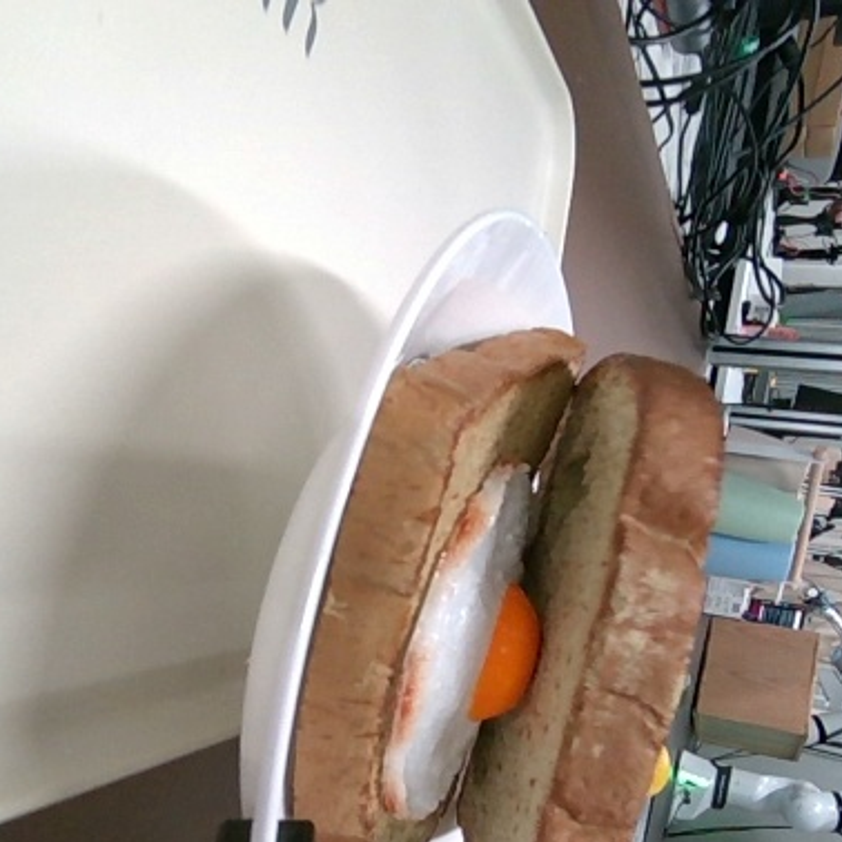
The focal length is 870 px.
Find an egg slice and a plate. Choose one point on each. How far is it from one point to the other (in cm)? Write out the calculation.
Egg slice: pixel (435, 733), depth ~ 18.1 cm
Plate: pixel (488, 284), depth ~ 19.8 cm
Difference in the image plane ~ 10.0 cm
Depth difference = 19.8 - 18.1 = 1.7 cm
Total distance = sqrt(difference in the image plane**2 + depth difference**2) = sqrt(10.0**2 + 1.7**2) = 10.1 cm
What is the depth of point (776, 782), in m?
2.423
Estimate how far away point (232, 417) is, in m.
0.219
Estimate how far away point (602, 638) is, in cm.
16.5
